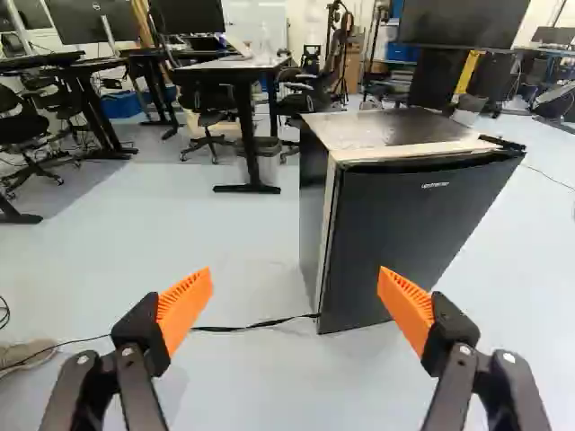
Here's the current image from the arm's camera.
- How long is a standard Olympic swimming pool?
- 50 metres
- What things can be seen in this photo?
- A mini fridge, desks, office chairs, monitors, cables on the floor and a gripper with two orange-tipped fingers.
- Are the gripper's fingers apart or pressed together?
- Apart
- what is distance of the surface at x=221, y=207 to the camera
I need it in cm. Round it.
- 162 cm
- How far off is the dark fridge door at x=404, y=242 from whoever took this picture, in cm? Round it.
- 61 cm
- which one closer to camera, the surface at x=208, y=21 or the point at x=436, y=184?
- the point at x=436, y=184
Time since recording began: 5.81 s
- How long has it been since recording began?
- It has been 5.81 seconds since recording began.
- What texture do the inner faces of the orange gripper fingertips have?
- Ridged
